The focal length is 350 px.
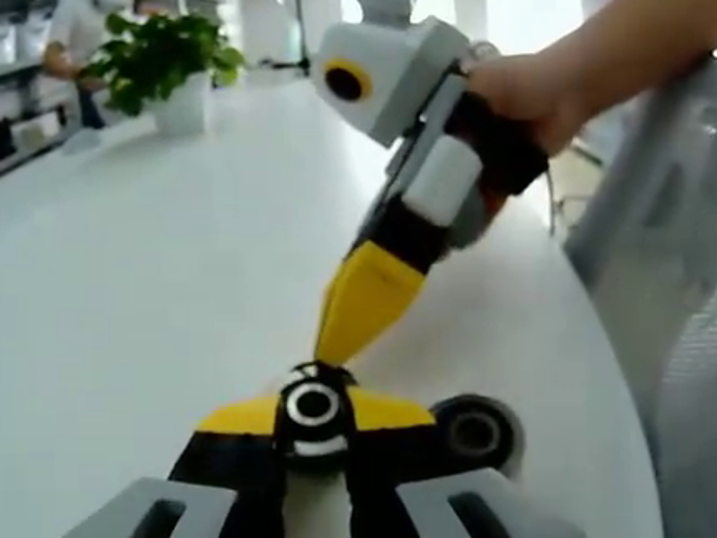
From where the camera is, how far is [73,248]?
255 mm

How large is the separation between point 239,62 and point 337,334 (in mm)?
750

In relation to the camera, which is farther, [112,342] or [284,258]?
[284,258]

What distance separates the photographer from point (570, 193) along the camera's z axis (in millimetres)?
2007

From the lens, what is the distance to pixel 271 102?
97.1 centimetres

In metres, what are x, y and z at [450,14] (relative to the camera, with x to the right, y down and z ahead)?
(1.409, -3.382, 3.795)

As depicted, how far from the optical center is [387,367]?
0.163 m

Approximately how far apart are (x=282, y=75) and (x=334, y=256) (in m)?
1.893

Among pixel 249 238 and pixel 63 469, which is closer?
pixel 63 469

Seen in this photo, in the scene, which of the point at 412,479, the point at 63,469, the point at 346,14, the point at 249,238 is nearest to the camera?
the point at 412,479

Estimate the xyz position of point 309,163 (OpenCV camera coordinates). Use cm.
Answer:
(-5.9, -13.0, 42.1)

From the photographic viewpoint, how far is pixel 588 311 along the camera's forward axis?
18.6 centimetres

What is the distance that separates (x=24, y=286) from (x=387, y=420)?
312 mm

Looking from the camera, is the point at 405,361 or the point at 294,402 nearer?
the point at 294,402

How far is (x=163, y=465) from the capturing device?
0.112 meters

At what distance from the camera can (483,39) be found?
3901 millimetres

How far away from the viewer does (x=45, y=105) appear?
162.5cm

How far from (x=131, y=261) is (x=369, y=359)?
203 mm

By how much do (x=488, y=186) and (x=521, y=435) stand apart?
0.119 meters

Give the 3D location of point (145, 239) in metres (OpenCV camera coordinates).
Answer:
(-0.185, -0.022, 0.267)

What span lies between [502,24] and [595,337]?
5205mm

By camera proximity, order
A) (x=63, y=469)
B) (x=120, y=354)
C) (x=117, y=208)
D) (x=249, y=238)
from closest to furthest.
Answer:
(x=63, y=469)
(x=120, y=354)
(x=249, y=238)
(x=117, y=208)

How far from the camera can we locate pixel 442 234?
12.9 cm
